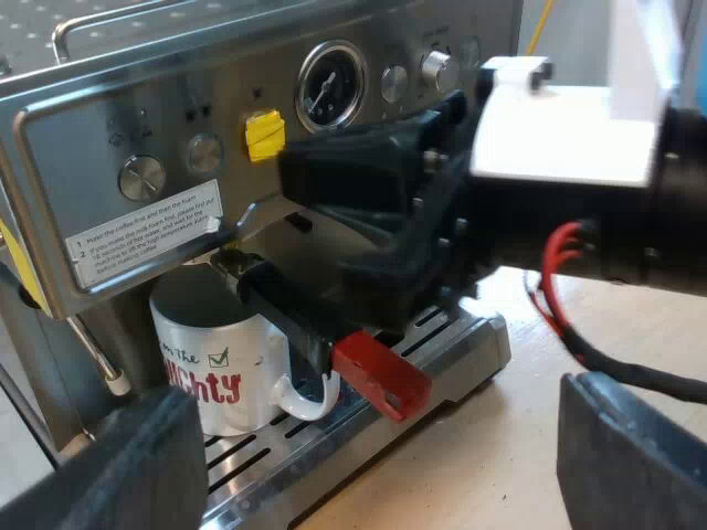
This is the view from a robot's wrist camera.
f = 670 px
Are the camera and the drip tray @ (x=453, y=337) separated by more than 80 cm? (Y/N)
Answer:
N
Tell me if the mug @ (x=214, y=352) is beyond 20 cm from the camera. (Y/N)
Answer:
Y
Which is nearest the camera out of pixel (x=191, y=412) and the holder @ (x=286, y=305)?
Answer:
pixel (x=191, y=412)
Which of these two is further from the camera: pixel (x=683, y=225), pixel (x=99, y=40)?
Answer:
pixel (x=99, y=40)
